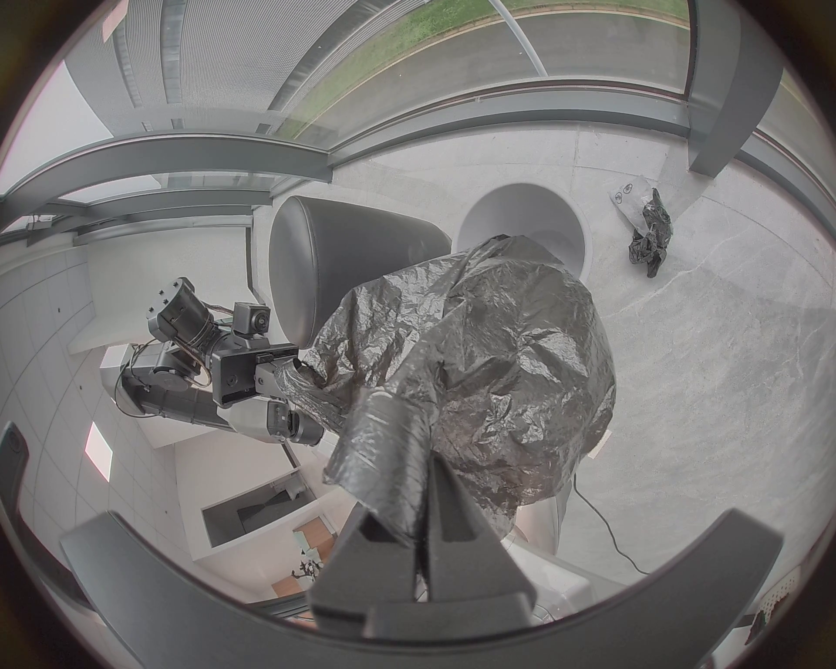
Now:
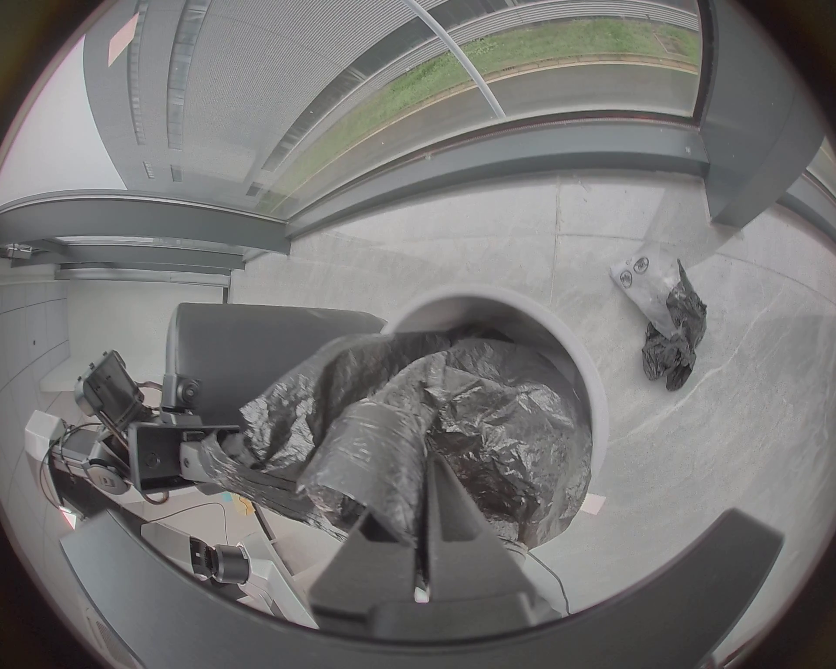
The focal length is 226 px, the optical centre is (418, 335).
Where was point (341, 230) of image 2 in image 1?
[390, 157]
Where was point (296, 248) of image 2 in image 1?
[339, 176]
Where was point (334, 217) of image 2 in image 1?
[383, 145]
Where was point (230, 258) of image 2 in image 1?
[257, 194]
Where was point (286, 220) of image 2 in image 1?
[328, 150]
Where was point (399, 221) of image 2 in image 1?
[448, 149]
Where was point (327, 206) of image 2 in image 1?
[376, 135]
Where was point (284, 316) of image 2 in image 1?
[373, 211]
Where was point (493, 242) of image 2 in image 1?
[528, 169]
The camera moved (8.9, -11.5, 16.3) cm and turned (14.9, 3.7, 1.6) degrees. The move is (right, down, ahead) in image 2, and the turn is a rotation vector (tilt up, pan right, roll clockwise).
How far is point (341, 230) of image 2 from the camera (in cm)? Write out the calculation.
In image 1: (390, 157)
Lens distortion: too large to triangulate
Depth by eye ≈ 71.8 cm
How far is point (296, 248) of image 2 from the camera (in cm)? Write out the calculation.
In image 1: (339, 176)
Lens distortion: too large to triangulate
Depth by eye ≈ 97.6 cm
